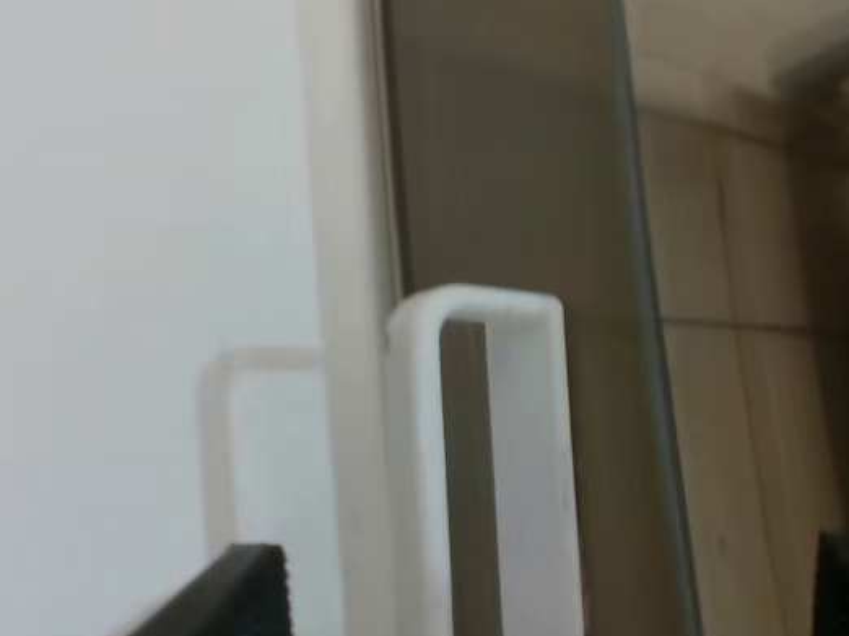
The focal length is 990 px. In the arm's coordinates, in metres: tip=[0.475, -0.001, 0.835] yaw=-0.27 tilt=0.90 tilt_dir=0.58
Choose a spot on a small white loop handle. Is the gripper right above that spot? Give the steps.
Small white loop handle: at (488, 498)
Going straight down, the gripper lands at: (127, 580)
Offset right in the picture ≈ 0.088 m
Offset up in the picture ≈ 0.020 m
Picture right, in the arm's axes = (cos(yaw), sin(yaw)) = (cos(-0.27), sin(-0.27)) = (0.964, -0.267)
Picture up, in the arm's axes = (-sin(yaw), cos(yaw)) = (0.267, 0.964)
Move = offset right · picture right + offset up · picture up = 0.088 · (0.964, -0.267) + 0.020 · (0.267, 0.964) = (0.090, -0.004) m
Goal = tip + move = (0.475, -0.001) + (0.090, -0.004) = (0.565, -0.005) m
Distance to move = √(0.090² + (-0.004)²) = 0.090 m
Lined up (within 0.02 m)? 0.090 ≥ 0.02, so no
